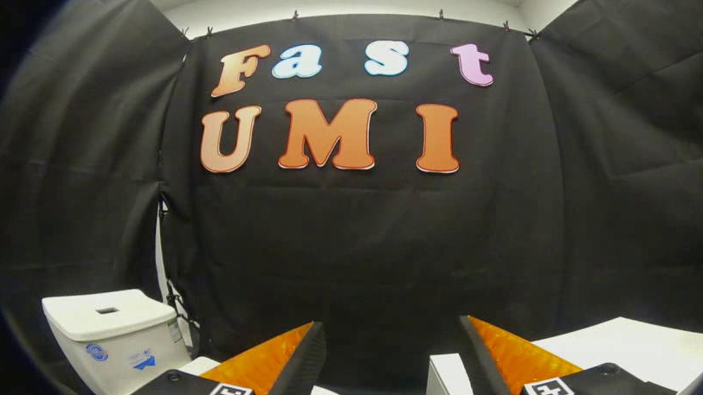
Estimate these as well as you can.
What's the range from the camera to the point at (518, 204)? Reply in plain English.
=> Looking through the camera, the point at (518, 204) is about 0.948 m away.
Is the point at (346, 68) more distant from the camera than 0.75 m? Return a boolean.
=> true
Which is further into the scene, the point at (168, 165) or the point at (254, 377)? Reply in plain English.
=> Comparing the point at (168, 165) with the point at (254, 377), the object at greater depth is the point at (168, 165).
From where this photo was taken, how far away is the point at (238, 68)? Reply in plain English.
=> From the lens, the point at (238, 68) is about 1.226 m away.
